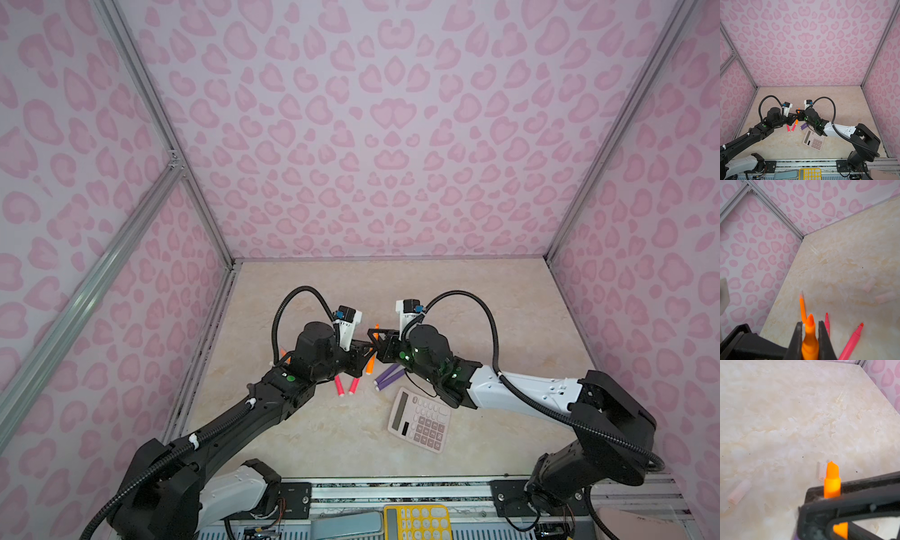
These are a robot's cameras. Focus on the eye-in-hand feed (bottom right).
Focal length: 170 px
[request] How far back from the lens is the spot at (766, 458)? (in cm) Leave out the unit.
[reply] 31.9
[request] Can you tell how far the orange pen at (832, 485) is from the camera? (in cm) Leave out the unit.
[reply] 8.5
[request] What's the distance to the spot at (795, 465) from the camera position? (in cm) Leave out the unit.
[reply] 33.3
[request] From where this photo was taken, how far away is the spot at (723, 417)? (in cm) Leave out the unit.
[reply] 34.1
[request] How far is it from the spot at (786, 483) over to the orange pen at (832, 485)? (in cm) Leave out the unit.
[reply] 22.8
